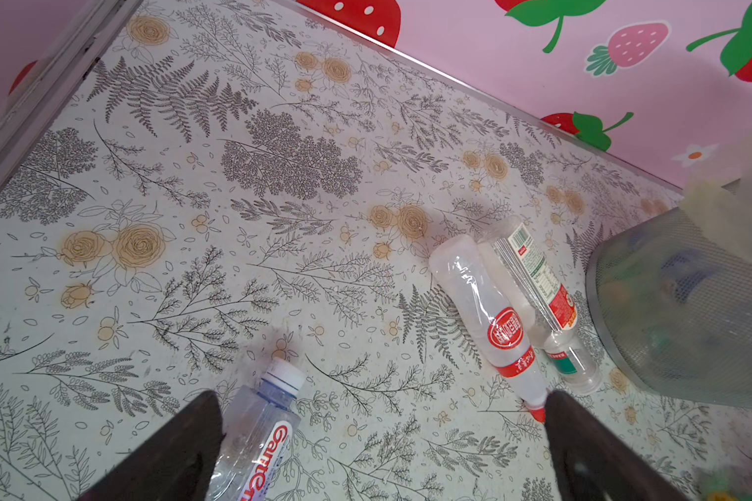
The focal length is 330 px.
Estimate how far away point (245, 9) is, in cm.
43.5
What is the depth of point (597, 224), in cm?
52.7
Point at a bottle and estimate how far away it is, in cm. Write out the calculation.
Pixel: (490, 318)
Edge pixels: (475, 343), (519, 316)
Span in pixels = sqrt((519 - 475)**2 + (343 - 316)**2) = 52 px
Actual span ~ 5.4 cm
Depth = focal length * actual span / span in pixels = 330 * 5.4 / 52 = 34.3 cm
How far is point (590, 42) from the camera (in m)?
0.47
